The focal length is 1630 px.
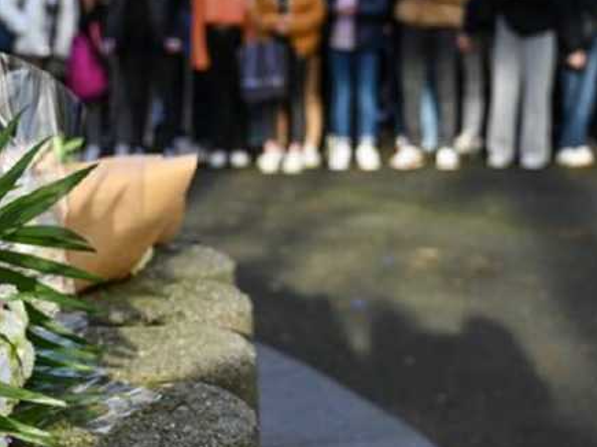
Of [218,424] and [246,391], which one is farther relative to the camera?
[246,391]

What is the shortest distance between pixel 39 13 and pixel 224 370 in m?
8.23

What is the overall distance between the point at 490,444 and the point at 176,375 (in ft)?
7.36

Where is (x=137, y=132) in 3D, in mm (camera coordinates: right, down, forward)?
(-1114, -634, 11281)

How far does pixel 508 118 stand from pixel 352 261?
10.8 ft

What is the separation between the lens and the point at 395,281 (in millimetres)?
7503

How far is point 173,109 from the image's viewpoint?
11315mm

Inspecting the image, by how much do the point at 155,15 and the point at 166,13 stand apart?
0.28 ft

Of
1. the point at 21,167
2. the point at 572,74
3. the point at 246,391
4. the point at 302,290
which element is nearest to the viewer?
the point at 21,167

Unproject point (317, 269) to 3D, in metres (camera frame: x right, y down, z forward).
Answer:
(0.09, 0.22, 7.81)

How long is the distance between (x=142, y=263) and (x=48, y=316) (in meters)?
1.22

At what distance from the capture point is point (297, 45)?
35.6ft

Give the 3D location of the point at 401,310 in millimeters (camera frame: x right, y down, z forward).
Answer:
(436, 370, 6964)

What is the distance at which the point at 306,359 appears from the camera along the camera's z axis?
6218 mm

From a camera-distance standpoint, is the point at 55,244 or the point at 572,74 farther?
the point at 572,74

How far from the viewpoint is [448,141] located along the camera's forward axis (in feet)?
36.7

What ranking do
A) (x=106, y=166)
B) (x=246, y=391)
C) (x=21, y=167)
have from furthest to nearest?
(x=106, y=166)
(x=246, y=391)
(x=21, y=167)

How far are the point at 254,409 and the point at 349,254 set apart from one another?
188 inches

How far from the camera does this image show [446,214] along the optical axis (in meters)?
9.22

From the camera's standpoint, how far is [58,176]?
3.42m

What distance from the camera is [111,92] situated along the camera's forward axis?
1128 centimetres

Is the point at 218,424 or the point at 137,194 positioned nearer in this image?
the point at 218,424

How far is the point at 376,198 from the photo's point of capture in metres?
9.82
